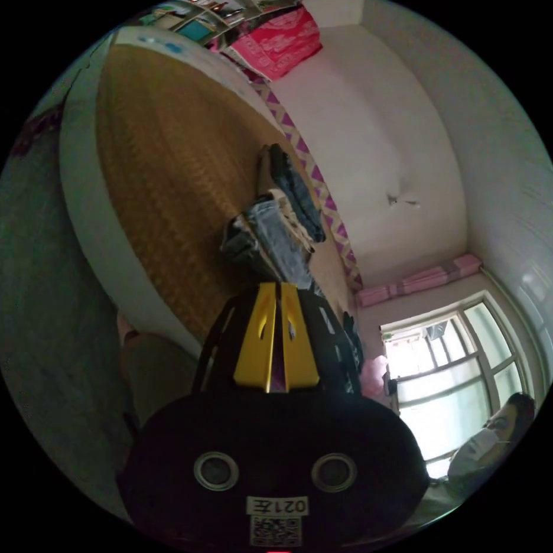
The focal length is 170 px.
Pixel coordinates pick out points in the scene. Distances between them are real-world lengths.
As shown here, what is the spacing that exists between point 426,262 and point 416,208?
94.5 centimetres

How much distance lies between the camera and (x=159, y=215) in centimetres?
20.5

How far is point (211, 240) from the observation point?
288 millimetres

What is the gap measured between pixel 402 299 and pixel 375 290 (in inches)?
17.93

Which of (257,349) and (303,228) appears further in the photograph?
(303,228)

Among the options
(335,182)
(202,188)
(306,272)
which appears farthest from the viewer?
(335,182)

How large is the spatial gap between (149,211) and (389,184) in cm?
247.3

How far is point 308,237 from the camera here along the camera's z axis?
73.2 centimetres

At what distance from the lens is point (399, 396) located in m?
1.266

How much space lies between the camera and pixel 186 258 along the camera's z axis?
0.772 feet

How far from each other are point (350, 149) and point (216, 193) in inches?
84.85

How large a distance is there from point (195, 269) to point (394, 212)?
2525 millimetres

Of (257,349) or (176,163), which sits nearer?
(257,349)

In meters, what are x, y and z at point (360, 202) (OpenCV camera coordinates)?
(1.111, -1.002, 1.953)

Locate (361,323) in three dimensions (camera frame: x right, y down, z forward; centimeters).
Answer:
(123.6, 68.2, 219.6)

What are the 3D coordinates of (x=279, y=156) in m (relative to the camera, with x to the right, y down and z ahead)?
(0.006, -0.442, 0.529)

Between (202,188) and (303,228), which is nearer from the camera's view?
(202,188)

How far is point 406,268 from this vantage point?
2.205 m

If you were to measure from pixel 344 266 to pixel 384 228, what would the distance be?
83.0 cm

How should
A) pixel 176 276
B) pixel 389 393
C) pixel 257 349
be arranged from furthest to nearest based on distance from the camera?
pixel 389 393
pixel 176 276
pixel 257 349

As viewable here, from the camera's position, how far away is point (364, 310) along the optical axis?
2.341m

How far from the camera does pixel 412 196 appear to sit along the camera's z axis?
5.348ft

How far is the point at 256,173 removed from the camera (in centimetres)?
53.9
